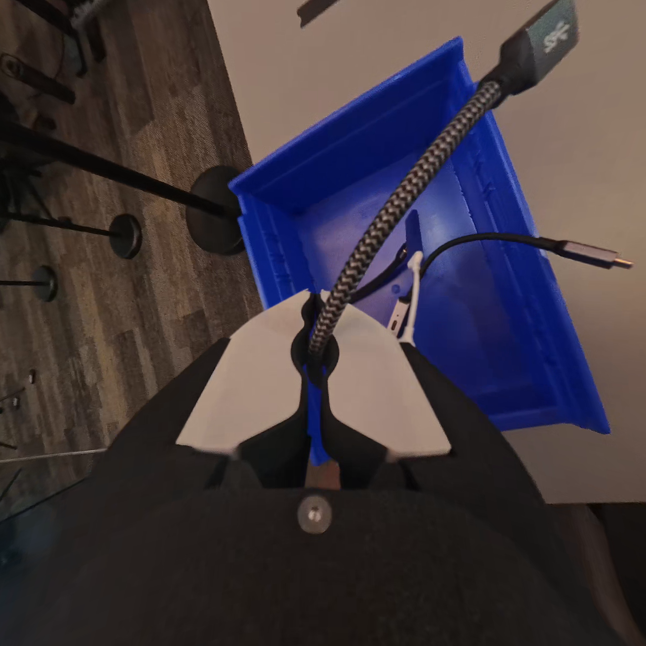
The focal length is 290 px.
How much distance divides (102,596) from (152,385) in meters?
1.841

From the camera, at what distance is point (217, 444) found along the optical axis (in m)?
0.064

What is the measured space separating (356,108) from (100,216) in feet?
6.532

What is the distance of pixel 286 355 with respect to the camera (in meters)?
0.089

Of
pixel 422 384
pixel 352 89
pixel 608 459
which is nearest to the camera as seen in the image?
pixel 422 384

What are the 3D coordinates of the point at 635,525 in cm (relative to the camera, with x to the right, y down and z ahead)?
(31.8, 20.5, 30.5)

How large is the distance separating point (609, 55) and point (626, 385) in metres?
0.281

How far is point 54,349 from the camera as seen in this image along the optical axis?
1.940 m

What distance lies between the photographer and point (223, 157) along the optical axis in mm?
1279

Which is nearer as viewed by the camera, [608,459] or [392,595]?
[392,595]

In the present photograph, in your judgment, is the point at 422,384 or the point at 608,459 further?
the point at 608,459

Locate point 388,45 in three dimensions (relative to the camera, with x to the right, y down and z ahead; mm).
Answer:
(70, -299, 302)

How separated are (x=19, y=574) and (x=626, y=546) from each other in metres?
2.298

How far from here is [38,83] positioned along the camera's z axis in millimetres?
1471

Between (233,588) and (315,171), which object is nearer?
(233,588)

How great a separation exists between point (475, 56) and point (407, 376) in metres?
0.356

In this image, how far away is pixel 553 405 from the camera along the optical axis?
239 millimetres

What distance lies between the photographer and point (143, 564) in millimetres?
44

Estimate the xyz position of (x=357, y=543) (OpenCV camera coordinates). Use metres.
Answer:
(0.005, 0.035, 0.047)

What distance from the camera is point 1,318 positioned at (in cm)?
218.2

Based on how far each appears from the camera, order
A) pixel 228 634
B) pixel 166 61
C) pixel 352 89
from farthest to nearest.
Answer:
pixel 166 61
pixel 352 89
pixel 228 634

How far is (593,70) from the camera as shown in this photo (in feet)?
0.803

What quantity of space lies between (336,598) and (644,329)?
0.344 m
